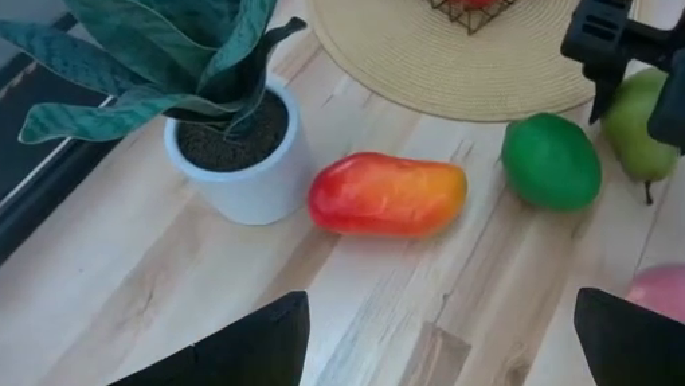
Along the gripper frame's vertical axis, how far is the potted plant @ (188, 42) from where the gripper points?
up 7.2 cm
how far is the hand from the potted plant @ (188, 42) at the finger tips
18.9 cm
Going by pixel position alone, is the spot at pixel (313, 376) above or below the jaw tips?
below
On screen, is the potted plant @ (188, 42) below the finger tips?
no
